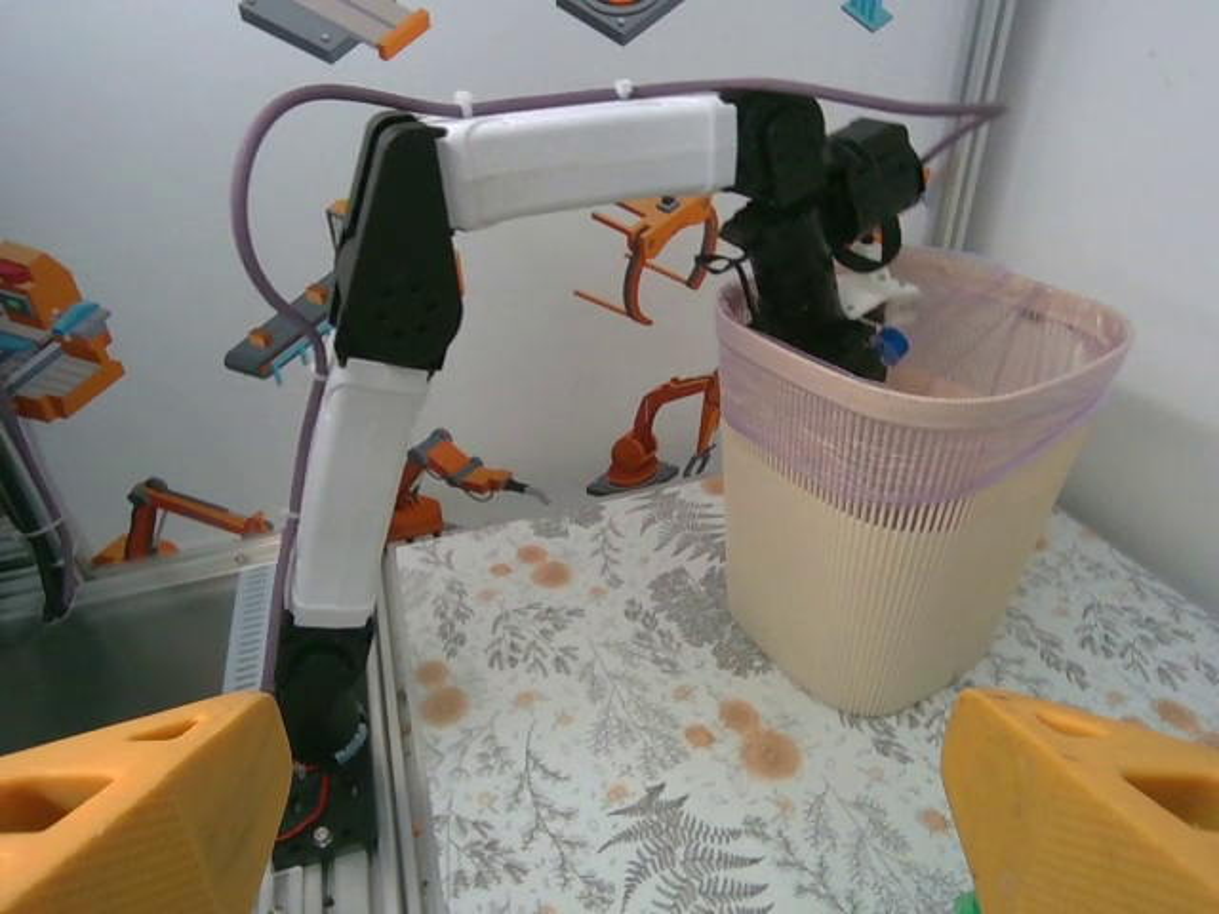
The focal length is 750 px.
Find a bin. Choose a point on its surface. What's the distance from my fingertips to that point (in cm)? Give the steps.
Where the fingertips would meet: pixel (616, 729), depth ≈ 9.4 cm
Bin: pixel (886, 505), depth ≈ 47.9 cm
Ahead = object depth − fingertip depth = 47.9 − 9.4 = 38.5 cm
Right of the fingertips ≈ 17.5 cm
Down from the fingertips ≈ -0.2 cm
Distance = √(ahead² + right² + down²) = √(38.5² + 17.5² + (-0.2)²) = 42.3 cm
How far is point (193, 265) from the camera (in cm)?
68.3
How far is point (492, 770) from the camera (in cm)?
57.3
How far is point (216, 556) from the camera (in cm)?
79.6
